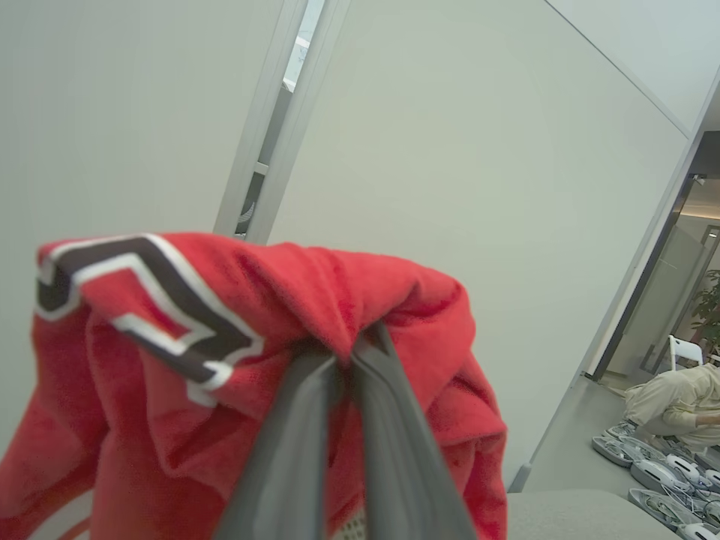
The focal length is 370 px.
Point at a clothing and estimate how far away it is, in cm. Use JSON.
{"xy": [687, 392], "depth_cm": 199.4}
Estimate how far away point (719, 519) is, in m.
1.39
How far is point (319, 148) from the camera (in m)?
0.60
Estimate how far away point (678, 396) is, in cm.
200.1
